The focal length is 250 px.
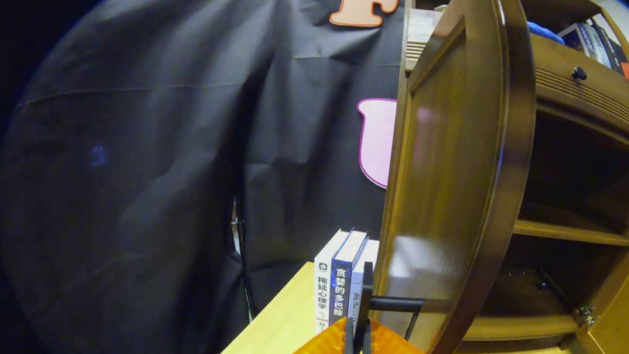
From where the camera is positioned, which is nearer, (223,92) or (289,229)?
(223,92)

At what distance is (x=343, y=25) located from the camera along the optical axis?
25.73 inches

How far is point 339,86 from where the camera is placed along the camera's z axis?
656 mm

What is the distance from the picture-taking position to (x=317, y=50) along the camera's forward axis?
2.161ft

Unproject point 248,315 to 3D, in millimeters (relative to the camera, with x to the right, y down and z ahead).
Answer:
(-243, 504, 685)

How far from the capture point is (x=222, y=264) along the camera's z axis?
622 mm

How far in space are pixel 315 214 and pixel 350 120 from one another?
1.053ft

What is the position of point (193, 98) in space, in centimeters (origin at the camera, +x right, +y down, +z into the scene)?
(-26.0, -19.1, 45.4)

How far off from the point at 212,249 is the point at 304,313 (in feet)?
0.96

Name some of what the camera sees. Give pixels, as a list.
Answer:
- brown shoe cabinet (591, 105)

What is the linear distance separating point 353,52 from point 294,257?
28.08 inches

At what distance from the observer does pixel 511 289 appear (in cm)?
43.6

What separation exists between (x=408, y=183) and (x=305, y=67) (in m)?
0.55

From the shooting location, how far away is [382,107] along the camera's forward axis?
616 mm

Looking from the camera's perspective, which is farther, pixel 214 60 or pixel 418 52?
pixel 214 60

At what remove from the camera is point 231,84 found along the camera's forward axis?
0.52 meters

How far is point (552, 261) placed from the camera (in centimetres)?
44.9

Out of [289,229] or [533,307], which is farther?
[289,229]
